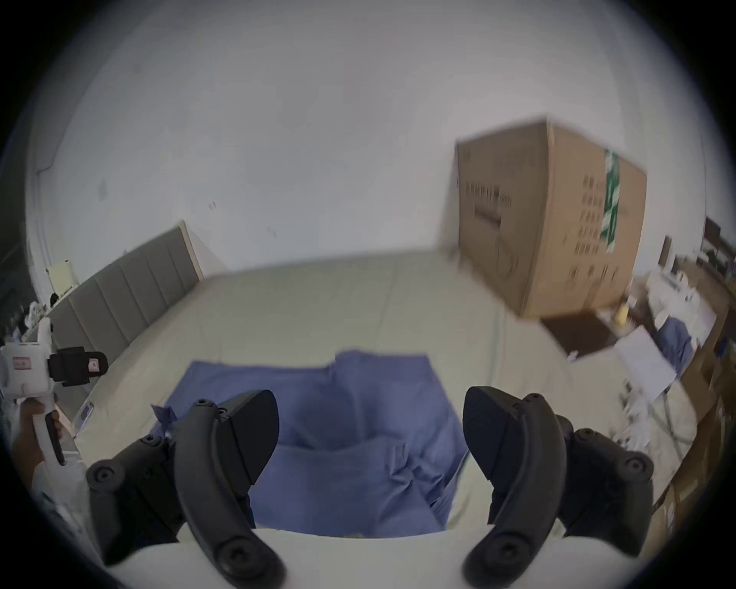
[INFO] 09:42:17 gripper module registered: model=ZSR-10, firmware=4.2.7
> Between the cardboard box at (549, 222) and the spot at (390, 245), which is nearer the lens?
the cardboard box at (549, 222)
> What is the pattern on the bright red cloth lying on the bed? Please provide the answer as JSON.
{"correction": "The cloth lying on the bed is blue, not red.", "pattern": "none; it appears plain"}
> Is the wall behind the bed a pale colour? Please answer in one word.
Yes
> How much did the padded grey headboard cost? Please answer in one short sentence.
The photo does not show what the headboard cost.
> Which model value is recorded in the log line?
The model is ZSR-10.
